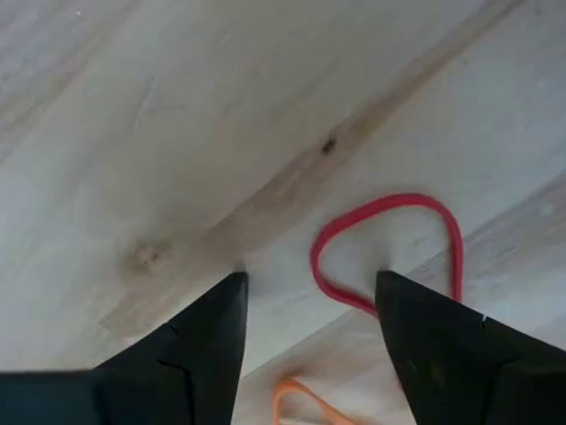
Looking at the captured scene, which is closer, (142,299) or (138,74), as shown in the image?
(138,74)

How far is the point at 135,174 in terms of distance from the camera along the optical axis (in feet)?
0.304

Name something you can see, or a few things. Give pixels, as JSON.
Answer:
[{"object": "red rubber band", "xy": [388, 248]}, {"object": "orange band", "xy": [300, 403]}]

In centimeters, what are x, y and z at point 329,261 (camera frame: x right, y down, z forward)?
(1.3, 1.4, 10.7)

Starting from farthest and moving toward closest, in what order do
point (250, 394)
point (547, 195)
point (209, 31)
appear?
1. point (250, 394)
2. point (547, 195)
3. point (209, 31)

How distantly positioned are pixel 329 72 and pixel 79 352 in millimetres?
115

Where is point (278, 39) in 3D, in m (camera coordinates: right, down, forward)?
(-0.001, -0.036, 0.079)

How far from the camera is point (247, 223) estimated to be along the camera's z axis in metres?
0.100

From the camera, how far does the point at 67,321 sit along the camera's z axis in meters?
0.116

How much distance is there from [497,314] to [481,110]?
0.065 meters

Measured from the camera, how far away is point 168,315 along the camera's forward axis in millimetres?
115

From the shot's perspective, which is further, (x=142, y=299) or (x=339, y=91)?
(x=142, y=299)

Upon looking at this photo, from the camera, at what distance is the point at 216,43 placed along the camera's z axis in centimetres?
7.9

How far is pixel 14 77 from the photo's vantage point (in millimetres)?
81

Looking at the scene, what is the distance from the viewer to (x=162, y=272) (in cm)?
10.7

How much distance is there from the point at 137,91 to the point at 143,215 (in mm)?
31

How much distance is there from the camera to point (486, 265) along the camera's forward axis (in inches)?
4.26
